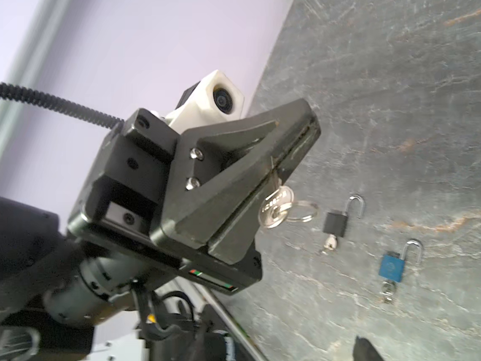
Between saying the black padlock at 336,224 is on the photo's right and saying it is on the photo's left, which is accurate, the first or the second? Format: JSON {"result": "the first"}
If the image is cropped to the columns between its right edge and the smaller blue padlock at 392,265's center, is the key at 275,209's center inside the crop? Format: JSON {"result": "no"}
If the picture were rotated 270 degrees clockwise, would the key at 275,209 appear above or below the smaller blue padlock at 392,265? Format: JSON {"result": "below"}
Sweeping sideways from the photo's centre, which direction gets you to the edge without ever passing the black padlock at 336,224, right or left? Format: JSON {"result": "left"}
